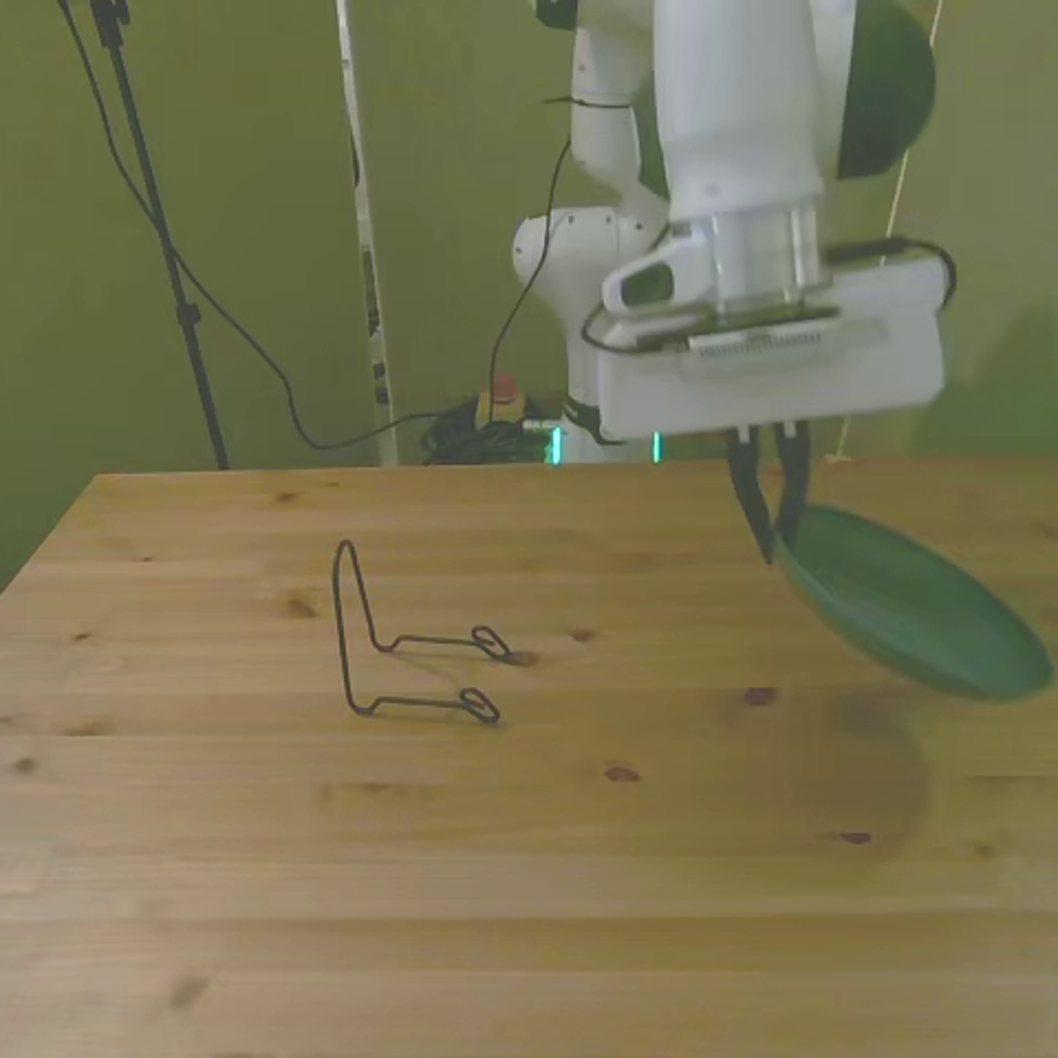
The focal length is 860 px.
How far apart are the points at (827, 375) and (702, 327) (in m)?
0.078
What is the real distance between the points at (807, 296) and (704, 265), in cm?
6.5
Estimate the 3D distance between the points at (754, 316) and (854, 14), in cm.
19.6
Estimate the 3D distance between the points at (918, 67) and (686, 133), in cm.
16.0
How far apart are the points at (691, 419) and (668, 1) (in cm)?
22.5
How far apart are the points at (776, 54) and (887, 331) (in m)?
0.160
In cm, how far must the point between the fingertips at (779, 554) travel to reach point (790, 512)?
3.6
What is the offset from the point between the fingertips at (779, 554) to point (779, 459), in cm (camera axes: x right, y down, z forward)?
-1.2, -6.0, -3.5
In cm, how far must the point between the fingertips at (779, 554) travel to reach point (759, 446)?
8.0
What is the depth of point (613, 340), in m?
0.516
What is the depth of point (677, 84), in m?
0.446
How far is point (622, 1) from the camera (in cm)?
67.2
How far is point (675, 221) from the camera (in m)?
0.482
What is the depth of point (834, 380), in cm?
49.8
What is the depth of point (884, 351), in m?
0.485
